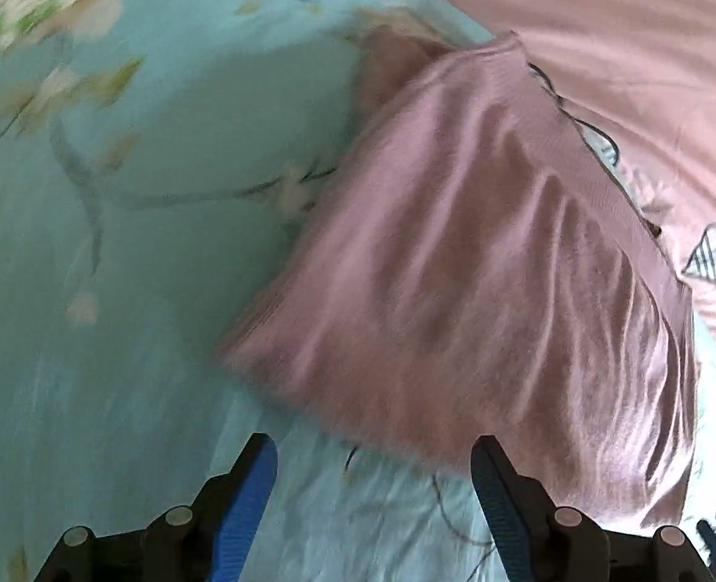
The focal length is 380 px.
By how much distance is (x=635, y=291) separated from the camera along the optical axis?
252 millimetres

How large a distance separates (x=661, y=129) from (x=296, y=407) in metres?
0.468

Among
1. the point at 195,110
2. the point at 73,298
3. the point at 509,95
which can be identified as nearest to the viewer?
the point at 73,298

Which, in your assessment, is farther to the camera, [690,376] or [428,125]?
[690,376]

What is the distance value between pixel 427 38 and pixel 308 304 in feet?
0.803

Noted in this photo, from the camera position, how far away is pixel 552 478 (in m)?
0.179

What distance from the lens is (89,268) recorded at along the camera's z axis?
0.388 feet

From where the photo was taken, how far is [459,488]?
173 mm

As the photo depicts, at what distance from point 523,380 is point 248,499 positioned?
15.2 centimetres

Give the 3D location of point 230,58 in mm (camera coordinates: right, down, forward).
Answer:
(-70, -131, 175)

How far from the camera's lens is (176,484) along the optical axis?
0.111 metres

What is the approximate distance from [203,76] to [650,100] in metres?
0.426

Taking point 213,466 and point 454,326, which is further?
point 454,326

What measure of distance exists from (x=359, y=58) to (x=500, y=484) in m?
0.240

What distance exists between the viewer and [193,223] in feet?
0.471

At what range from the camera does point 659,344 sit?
264mm

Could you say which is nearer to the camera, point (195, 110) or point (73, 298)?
point (73, 298)

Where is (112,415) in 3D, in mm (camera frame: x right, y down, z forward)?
(-86, 40, 108)

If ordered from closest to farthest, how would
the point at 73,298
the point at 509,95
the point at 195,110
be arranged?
the point at 73,298 < the point at 195,110 < the point at 509,95

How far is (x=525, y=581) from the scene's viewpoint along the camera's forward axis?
0.186ft

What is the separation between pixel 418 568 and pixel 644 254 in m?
0.331

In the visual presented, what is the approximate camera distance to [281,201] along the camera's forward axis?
0.541 feet

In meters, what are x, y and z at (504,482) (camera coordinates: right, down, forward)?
(0.036, 0.046, 0.081)
